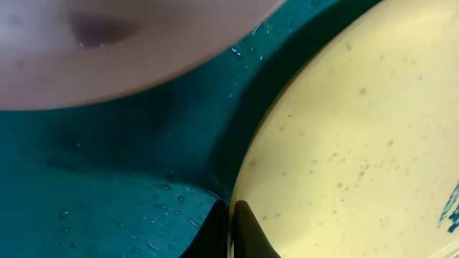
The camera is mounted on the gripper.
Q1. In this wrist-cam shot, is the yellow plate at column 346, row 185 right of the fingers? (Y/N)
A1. Y

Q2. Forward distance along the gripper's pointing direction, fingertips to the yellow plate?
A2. Approx. 1.9 cm

